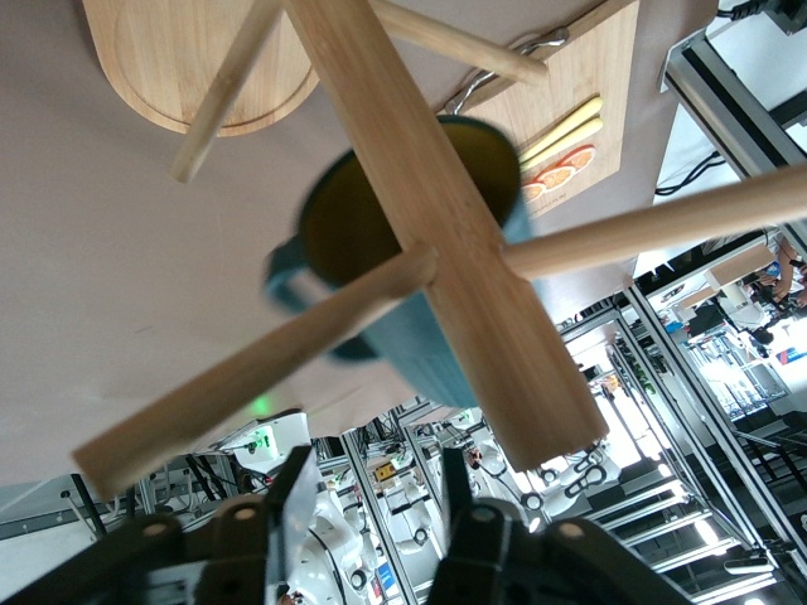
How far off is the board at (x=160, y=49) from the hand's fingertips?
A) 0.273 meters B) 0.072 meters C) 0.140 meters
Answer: A
